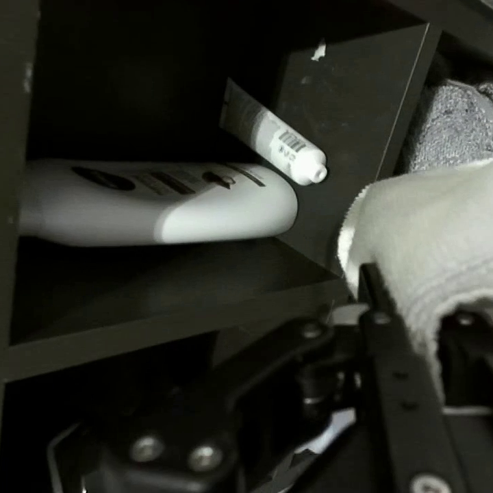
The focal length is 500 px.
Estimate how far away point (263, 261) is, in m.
0.370
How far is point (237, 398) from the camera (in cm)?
9.6
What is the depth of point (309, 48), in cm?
38.7
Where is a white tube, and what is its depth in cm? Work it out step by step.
Pixel: (248, 120)
Edge pixels: (258, 153), (282, 121)
Apparent size = √((282 − 258)² + (153 − 121)²) = 40 px
Physical size ≈ 3.1 cm
Distance = focal length × physical size ÷ apparent size = 500 × 3.1 ÷ 40 = 38.8 cm
